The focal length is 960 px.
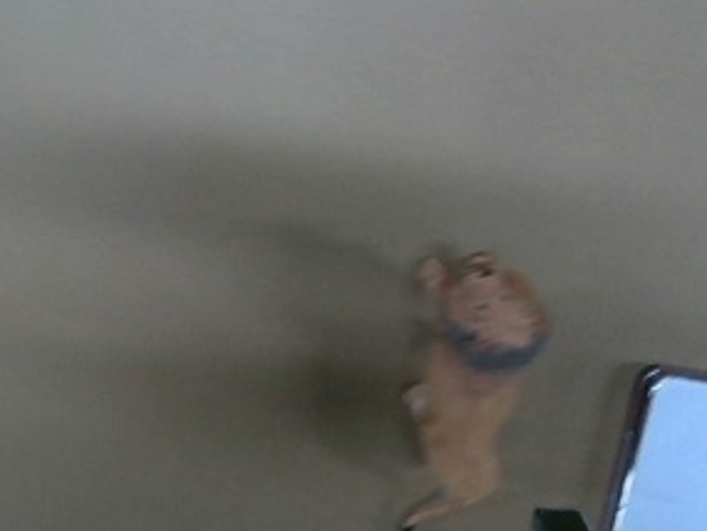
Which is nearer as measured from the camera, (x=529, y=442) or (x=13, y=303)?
(x=13, y=303)

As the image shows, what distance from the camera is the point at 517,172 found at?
1.198ft

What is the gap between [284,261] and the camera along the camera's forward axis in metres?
0.37

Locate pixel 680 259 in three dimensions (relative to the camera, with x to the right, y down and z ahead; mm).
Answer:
(127, -3, 381)

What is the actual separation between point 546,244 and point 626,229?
0.103 ft

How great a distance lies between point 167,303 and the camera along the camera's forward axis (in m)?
0.36

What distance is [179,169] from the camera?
0.35 meters

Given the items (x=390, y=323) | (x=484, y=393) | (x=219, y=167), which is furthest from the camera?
(x=390, y=323)

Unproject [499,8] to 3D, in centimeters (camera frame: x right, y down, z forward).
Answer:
(5.4, -9.4, 34.7)

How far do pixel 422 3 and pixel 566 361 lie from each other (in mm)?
151

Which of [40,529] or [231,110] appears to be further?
[40,529]

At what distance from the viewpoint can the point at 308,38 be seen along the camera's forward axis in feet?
1.13

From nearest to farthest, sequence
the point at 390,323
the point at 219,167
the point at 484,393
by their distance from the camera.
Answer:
the point at 484,393
the point at 219,167
the point at 390,323

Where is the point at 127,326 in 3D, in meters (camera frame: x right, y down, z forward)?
(-0.086, 0.023, 0.366)

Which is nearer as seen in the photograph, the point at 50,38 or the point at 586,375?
the point at 50,38

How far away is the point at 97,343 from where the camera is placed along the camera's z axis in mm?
367

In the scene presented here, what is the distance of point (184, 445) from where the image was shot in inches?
15.02

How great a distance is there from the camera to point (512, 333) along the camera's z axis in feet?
1.01

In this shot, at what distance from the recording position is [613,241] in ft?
1.24

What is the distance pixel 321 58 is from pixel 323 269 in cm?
8.0

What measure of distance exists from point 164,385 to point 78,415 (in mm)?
36

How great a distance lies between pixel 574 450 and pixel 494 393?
86 mm

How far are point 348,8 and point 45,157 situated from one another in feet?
0.40
